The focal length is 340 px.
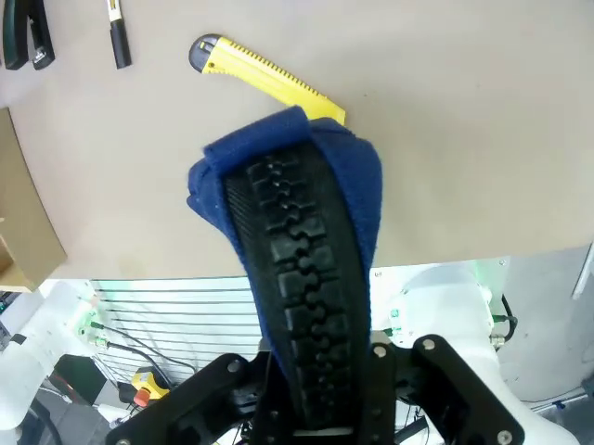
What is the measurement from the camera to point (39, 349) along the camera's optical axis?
517mm

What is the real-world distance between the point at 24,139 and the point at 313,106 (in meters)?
0.38

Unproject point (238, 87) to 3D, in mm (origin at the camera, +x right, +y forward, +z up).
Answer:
(-52, 273, 126)

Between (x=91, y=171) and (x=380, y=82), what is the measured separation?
326 millimetres

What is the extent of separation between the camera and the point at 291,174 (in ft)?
0.28

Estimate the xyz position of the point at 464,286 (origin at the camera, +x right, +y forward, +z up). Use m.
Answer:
(0.250, 0.449, -0.084)

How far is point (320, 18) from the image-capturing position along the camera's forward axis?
235mm

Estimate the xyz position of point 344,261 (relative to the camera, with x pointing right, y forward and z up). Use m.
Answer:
(0.012, 0.085, -0.008)

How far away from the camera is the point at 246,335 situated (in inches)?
25.20

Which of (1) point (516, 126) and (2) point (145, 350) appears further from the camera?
(2) point (145, 350)

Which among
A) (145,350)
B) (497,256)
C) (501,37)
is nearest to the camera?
(501,37)

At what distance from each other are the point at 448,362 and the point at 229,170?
9.7 cm

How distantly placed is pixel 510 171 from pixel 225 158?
0.964 feet

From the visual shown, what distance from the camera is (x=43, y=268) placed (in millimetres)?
369

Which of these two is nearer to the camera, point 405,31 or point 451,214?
point 405,31

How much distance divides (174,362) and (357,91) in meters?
0.73

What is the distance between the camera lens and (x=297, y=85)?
26.2 cm

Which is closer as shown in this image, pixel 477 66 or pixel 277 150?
pixel 277 150

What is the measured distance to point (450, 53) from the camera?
232 mm

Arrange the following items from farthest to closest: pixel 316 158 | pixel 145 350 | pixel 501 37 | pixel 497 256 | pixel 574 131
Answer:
pixel 145 350
pixel 497 256
pixel 574 131
pixel 501 37
pixel 316 158

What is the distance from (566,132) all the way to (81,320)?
89.8 centimetres

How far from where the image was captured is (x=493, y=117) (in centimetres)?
25.2

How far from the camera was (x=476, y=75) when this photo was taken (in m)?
0.24
